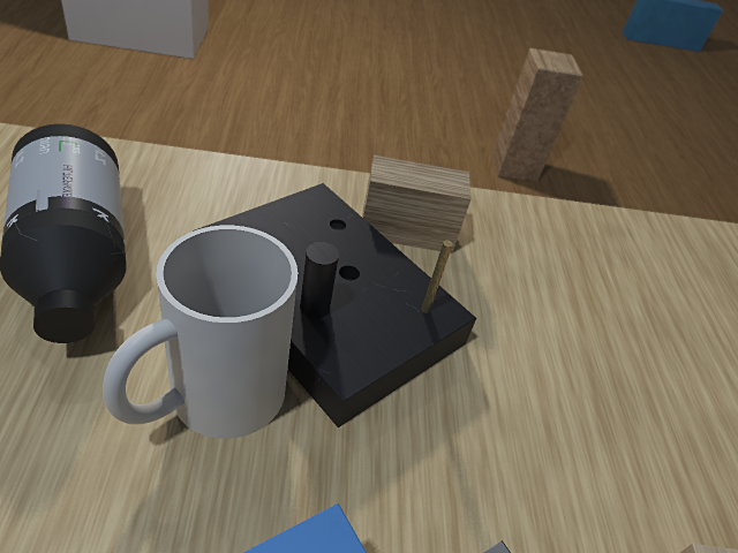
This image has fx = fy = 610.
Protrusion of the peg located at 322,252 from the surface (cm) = 4.7cm
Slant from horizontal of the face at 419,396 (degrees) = 0°
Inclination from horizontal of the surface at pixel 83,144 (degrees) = 27°
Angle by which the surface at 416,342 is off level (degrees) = 0°
